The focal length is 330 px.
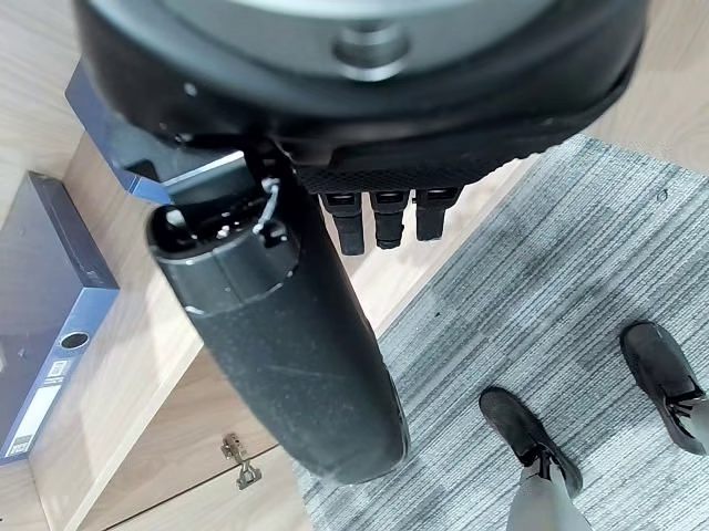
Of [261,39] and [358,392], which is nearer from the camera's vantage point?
[261,39]

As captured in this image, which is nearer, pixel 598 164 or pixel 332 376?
pixel 332 376

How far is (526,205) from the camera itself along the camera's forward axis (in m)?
0.629

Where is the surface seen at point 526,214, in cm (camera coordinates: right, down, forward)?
(32.5, -11.8, 62.8)

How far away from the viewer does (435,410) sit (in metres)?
0.673

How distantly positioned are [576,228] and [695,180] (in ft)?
0.572

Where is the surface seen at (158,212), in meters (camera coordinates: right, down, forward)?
(-0.037, -0.012, 0.064)

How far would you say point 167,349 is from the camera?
0.314 m

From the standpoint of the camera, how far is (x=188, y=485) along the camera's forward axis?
1.708 ft

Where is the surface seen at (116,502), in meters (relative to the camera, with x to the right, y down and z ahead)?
(-0.311, 0.298, 0.437)

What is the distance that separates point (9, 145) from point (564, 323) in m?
0.827

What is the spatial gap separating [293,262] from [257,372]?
26 mm

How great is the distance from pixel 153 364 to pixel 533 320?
0.593m

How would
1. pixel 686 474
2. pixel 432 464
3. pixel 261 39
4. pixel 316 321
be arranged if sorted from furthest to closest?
pixel 432 464
pixel 686 474
pixel 316 321
pixel 261 39

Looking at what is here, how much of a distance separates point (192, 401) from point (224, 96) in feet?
2.249

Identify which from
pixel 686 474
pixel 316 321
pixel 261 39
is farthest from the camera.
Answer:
pixel 686 474

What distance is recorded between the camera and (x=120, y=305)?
354 millimetres

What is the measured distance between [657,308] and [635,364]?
0.098m

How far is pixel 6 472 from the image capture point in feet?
1.295

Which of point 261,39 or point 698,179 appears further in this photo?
point 698,179

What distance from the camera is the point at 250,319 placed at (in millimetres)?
64

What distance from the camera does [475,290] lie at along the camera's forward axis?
654mm

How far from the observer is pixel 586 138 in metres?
0.593
